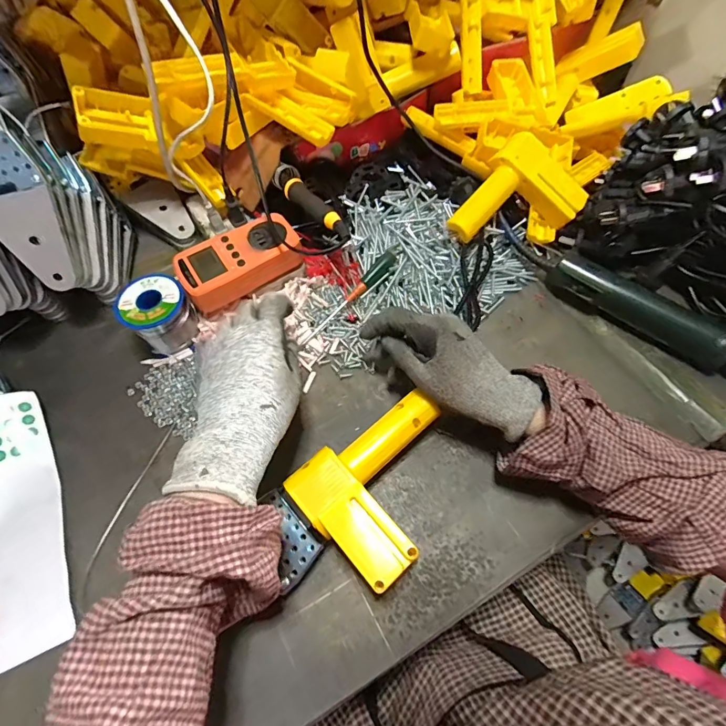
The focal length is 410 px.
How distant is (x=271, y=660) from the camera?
31.3 centimetres

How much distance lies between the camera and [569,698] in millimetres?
269

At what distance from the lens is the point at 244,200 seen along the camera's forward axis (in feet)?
1.633

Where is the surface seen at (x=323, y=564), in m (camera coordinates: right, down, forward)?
(-0.033, 0.169, 0.344)

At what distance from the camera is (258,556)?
9.46 inches

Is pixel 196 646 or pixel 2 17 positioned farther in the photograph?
pixel 2 17

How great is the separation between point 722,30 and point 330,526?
0.790 metres

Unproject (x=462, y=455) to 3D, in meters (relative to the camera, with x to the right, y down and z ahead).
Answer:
(0.093, 0.086, 0.386)

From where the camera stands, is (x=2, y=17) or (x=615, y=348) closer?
(x=615, y=348)

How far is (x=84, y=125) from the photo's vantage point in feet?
1.304

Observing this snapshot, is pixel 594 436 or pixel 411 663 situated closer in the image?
pixel 594 436

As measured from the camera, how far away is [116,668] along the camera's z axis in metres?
0.201

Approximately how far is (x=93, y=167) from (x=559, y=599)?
27.87 inches

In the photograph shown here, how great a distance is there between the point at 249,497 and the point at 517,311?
0.349 meters

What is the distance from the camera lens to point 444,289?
0.462 m

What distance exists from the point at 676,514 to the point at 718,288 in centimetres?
27.7

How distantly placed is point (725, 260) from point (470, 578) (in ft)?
1.359

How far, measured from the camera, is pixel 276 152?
48.2 cm

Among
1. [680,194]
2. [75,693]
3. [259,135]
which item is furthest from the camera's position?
[259,135]

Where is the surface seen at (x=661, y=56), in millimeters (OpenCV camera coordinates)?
(434, -446, 599)

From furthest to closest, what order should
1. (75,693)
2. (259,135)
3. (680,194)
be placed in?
(259,135)
(680,194)
(75,693)

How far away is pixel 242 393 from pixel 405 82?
17.94 inches

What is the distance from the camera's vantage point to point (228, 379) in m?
0.300
